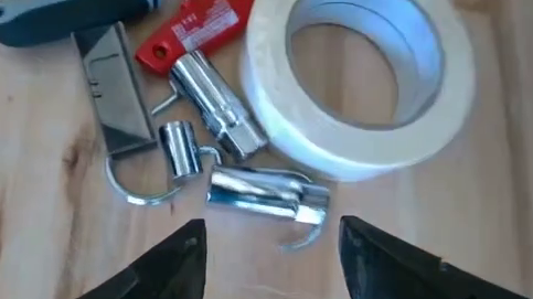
Looking at this frame, should the TCP go left to align with the white tape roll seen at (398, 11)? Return a boolean.
False
How far in front of the end effector tip, along its axis, is the white tape roll seen at (398, 11) (metres)?
0.111 m.
up/down in my cam frame to face the white tape roll seen at (398, 11)
Up.
